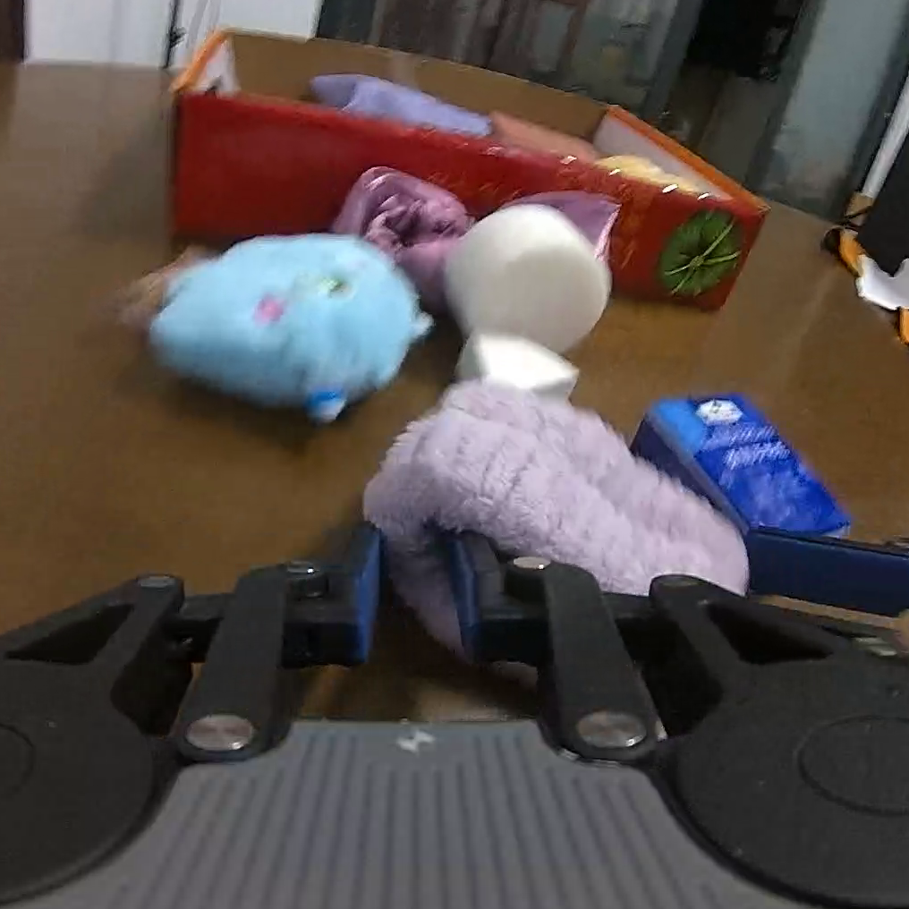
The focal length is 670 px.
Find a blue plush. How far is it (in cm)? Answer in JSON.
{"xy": [310, 323], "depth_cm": 20.0}
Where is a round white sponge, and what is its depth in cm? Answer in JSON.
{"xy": [522, 275], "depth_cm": 24.2}
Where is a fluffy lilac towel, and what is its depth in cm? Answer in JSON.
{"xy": [518, 469], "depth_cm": 14.6}
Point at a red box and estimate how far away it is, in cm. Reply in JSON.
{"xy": [265, 162], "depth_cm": 27.9}
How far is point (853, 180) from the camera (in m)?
2.31
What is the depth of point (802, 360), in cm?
36.4
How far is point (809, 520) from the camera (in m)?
0.19
